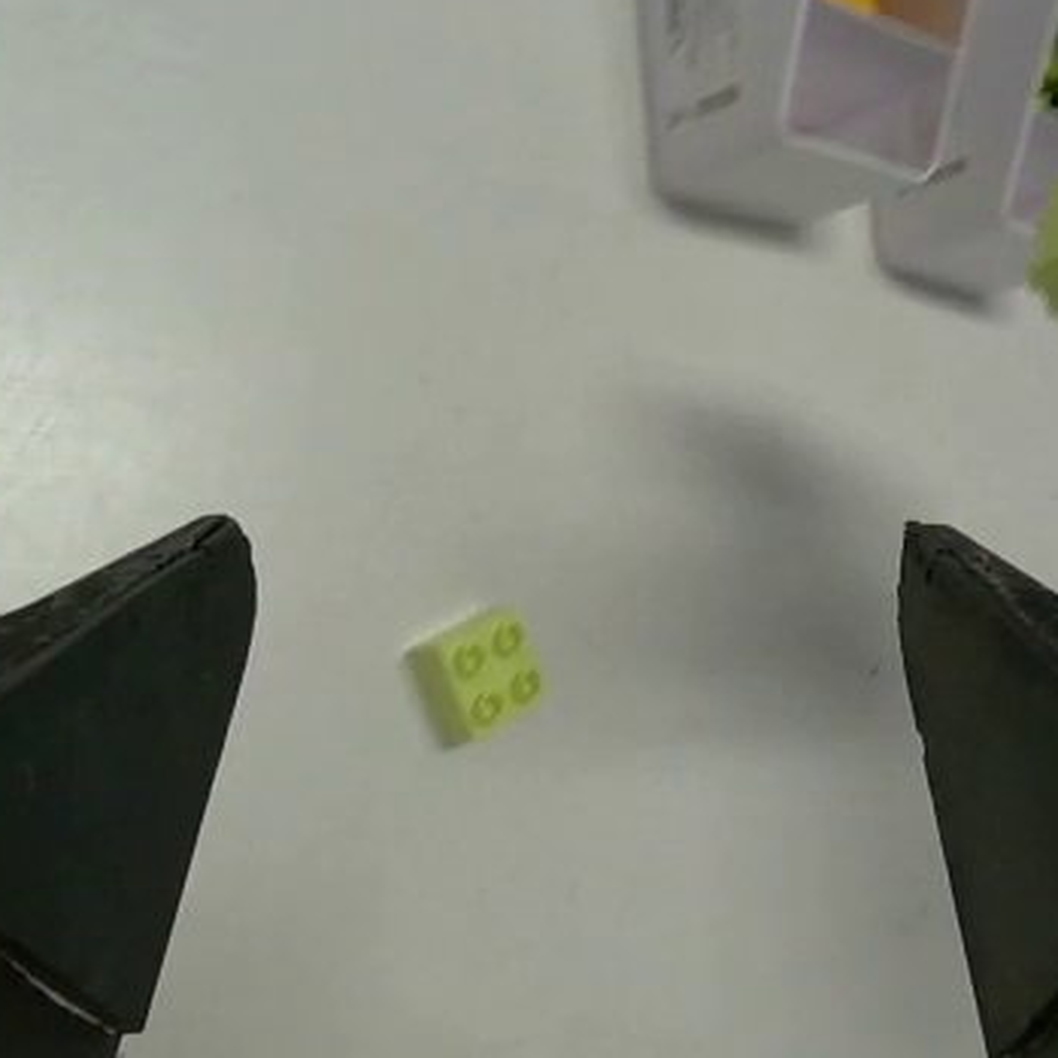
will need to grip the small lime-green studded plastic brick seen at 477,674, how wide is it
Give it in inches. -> 1.4 in
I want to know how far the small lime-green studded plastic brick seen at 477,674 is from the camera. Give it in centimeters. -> 36.8 cm
